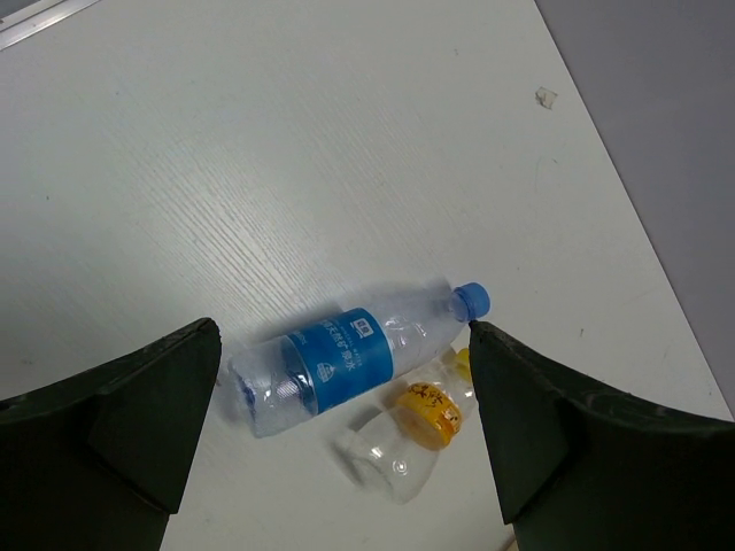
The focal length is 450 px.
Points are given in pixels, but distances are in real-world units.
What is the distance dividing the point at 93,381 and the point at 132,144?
263 millimetres

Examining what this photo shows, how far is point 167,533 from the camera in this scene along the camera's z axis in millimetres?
314

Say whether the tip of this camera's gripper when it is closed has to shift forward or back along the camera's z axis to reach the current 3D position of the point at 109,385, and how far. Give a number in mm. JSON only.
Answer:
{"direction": "back", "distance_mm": 61}

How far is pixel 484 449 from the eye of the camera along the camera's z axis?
453 millimetres

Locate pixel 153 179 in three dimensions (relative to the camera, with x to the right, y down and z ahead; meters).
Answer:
(-0.143, -0.070, 0.312)

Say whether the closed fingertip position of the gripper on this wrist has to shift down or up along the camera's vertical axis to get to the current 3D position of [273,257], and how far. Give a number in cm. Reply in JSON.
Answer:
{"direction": "up", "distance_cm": 3.4}

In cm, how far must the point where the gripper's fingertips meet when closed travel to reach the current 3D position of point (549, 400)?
7.7

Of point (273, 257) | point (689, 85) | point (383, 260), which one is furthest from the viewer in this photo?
point (689, 85)

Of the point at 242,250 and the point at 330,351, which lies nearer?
the point at 330,351

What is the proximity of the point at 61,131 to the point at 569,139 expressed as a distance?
0.481 meters

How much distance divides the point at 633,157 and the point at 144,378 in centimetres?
57.8

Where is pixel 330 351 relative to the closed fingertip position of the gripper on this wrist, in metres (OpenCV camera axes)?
(-0.015, 0.034, 0.166)

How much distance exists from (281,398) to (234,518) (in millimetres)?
117

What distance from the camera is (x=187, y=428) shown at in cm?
12.3

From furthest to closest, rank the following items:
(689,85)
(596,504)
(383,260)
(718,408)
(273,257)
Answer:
(718,408), (689,85), (383,260), (273,257), (596,504)

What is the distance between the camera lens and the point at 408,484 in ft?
1.135

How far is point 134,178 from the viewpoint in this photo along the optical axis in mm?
307

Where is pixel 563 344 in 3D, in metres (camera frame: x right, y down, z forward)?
(0.229, 0.073, 0.503)

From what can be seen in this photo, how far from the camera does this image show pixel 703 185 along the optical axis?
48.4 cm

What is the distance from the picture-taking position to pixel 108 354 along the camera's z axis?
301mm

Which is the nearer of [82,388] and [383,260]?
[82,388]

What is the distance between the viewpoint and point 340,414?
380 millimetres

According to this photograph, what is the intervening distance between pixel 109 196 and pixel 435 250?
10.61 inches

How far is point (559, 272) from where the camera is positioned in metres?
0.497

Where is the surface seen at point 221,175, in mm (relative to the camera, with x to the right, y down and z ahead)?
(-102, -78, 333)

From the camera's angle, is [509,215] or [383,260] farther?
[509,215]

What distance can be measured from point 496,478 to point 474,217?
1.149 feet
